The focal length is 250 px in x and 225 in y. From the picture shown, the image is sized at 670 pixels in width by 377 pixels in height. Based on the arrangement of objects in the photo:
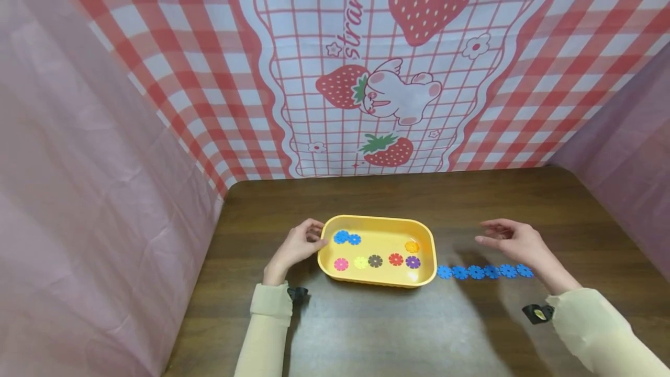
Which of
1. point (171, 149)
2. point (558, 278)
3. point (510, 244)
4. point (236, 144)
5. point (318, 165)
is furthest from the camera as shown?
point (318, 165)

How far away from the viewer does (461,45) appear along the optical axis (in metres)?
0.44

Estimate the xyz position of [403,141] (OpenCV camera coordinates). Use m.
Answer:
(0.188, -0.128, 0.640)

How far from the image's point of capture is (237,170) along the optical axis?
0.75 m

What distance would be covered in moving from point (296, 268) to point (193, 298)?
0.23 metres

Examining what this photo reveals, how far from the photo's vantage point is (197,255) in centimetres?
58.7

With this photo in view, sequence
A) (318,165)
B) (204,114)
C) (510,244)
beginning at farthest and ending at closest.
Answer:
(318,165), (204,114), (510,244)

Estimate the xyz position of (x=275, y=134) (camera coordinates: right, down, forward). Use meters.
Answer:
(-0.132, -0.145, 0.626)

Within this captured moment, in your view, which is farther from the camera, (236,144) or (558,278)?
(236,144)

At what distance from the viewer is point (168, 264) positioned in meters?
0.50

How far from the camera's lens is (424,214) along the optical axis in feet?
2.19

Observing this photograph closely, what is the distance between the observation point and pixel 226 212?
2.335 ft

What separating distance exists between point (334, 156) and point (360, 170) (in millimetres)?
105

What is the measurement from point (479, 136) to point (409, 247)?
1.184ft

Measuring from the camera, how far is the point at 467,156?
70.7cm

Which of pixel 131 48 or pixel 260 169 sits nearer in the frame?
pixel 131 48

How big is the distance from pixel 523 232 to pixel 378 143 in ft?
1.19

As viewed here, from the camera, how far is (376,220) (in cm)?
63.1

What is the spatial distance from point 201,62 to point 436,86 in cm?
45.3

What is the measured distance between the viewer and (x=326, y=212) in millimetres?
685

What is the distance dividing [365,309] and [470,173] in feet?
1.73

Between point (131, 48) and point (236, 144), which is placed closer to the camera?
point (131, 48)

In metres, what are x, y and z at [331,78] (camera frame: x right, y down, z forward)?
(0.004, -0.234, 0.490)
